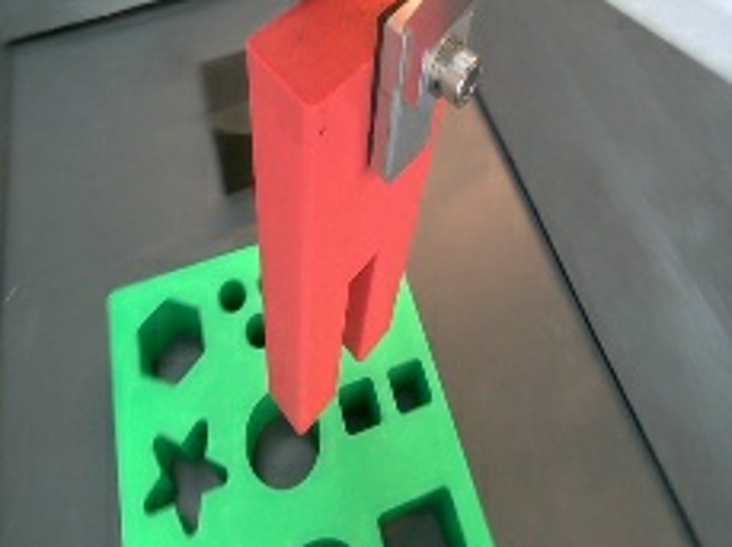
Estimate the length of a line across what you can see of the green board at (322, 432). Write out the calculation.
Actual size ≈ 23.5 cm
Edges: (116, 444), (451, 426)
Size in the image = √((451 − 116)² + (444 − 426)²) = 335 px
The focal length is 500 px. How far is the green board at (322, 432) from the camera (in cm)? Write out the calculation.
Depth = focal length × actual size ÷ size in the image = 500 × 23.5 ÷ 335 = 35.1 cm
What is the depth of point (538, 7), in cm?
52.5
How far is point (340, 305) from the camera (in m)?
0.188
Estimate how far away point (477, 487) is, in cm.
38.7
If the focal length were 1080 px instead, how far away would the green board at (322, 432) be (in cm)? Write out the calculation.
Depth = focal length × actual size ÷ size in the image = 1080 × 23.5 ÷ 335 = 75.8 cm
